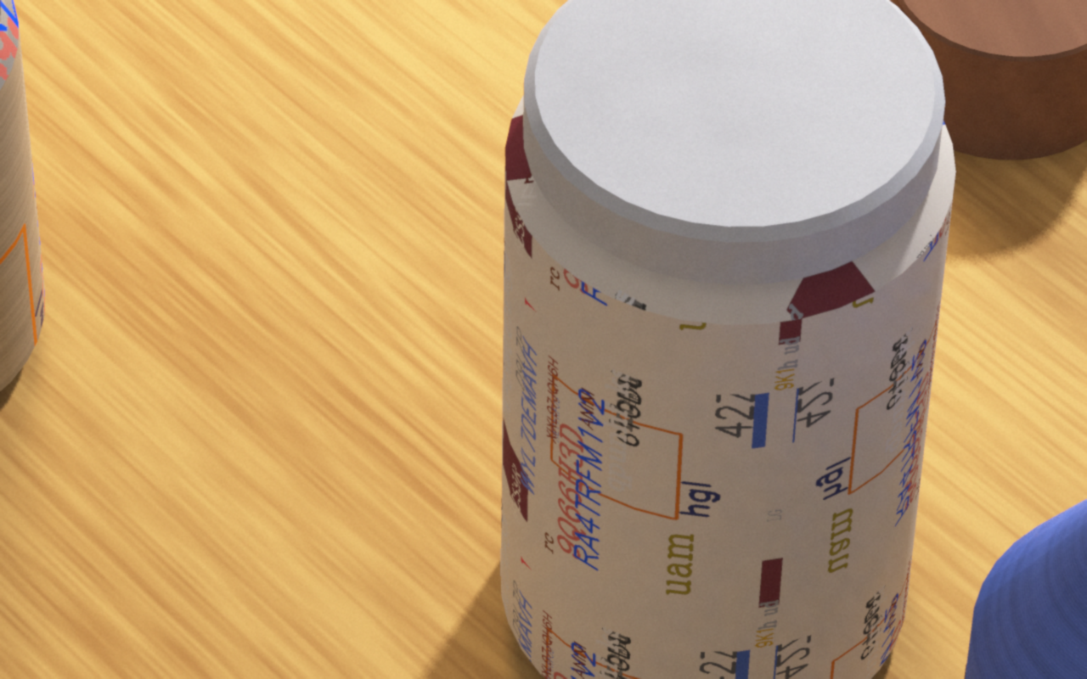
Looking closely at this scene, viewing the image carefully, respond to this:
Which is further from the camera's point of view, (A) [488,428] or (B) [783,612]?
(A) [488,428]

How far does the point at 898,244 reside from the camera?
836 mm

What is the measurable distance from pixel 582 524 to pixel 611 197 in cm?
8.7

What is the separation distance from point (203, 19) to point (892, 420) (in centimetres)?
26.2

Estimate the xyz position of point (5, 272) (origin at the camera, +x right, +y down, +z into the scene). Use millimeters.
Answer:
(-113, -14, 958)

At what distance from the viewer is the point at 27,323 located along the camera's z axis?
978mm

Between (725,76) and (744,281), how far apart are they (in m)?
0.04

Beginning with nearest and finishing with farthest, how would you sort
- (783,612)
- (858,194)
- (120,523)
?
1. (858,194)
2. (783,612)
3. (120,523)

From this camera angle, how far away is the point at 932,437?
98.1 cm

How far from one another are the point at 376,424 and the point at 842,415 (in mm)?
157

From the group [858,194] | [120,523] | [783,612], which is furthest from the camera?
[120,523]

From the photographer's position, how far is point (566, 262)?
0.83 meters

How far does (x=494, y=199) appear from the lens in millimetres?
1027

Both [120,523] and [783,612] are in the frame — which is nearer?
[783,612]

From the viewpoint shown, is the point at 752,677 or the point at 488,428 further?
the point at 488,428

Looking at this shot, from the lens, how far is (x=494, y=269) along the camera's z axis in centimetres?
101.3

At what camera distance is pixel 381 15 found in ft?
3.50

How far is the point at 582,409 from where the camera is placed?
2.815 ft

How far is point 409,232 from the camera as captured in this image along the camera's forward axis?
1020mm

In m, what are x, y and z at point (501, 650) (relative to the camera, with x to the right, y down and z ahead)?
(-0.009, 0.064, 0.939)

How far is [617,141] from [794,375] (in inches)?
2.14

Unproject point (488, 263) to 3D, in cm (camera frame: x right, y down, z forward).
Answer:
(-1.2, -1.7, 101.4)

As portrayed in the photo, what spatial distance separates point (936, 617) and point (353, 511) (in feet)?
0.41
